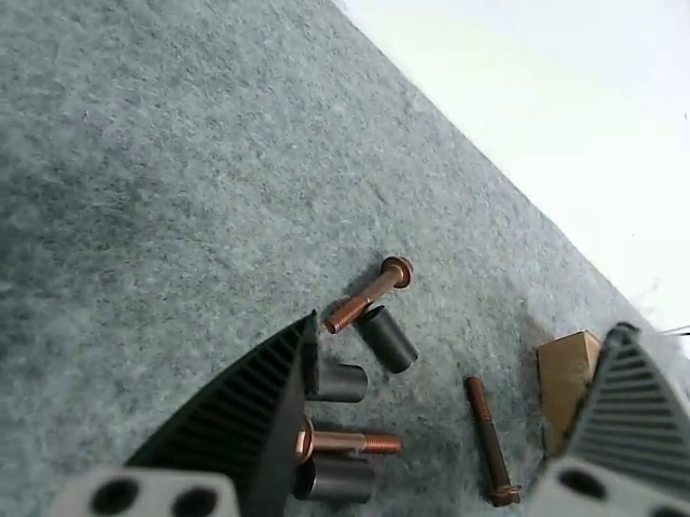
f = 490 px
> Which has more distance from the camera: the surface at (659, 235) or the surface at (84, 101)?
The surface at (659, 235).
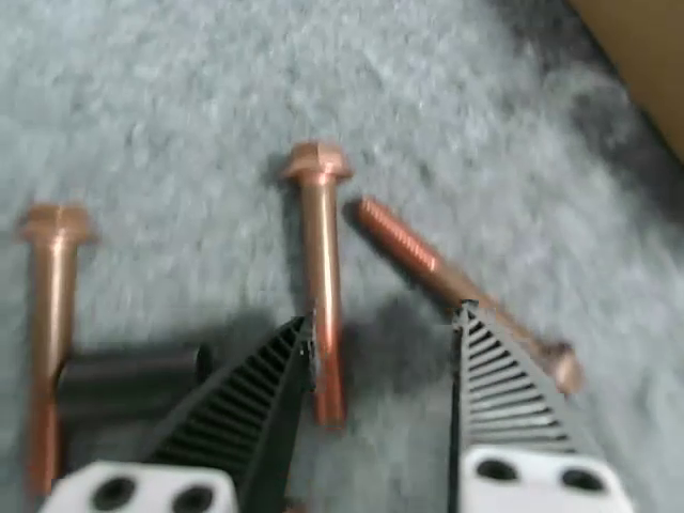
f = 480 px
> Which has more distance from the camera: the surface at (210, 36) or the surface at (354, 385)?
The surface at (210, 36).
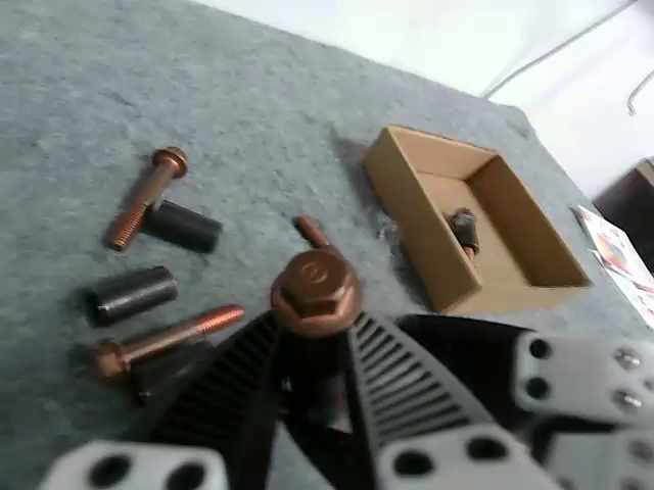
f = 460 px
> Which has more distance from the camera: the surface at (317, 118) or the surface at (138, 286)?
The surface at (317, 118).
